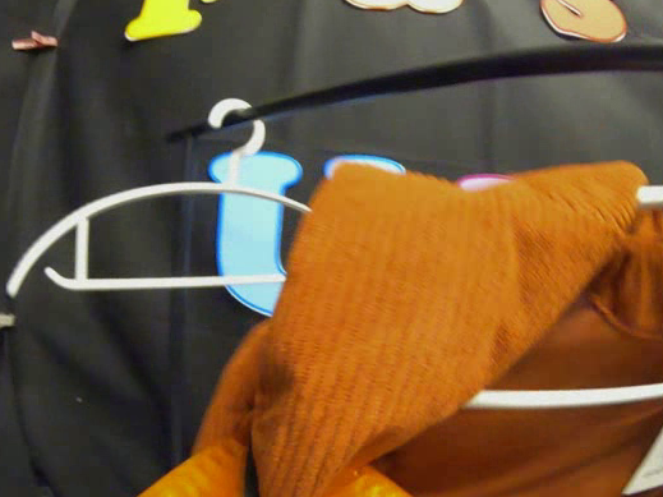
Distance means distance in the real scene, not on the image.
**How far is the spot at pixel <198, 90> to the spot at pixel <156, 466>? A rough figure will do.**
Close to 37 in.

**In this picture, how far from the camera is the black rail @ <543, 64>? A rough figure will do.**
6 in from the camera.

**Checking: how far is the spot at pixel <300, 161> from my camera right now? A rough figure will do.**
I'd estimate 26 in.

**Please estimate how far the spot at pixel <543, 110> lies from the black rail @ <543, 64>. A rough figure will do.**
The distance is about 21 in.

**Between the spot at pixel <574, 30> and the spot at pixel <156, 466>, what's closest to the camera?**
The nearer one is the spot at pixel <574, 30>.

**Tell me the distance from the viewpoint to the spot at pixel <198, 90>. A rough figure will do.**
I'd say 26 in.

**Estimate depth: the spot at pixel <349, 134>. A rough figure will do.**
About 26 in from the camera.

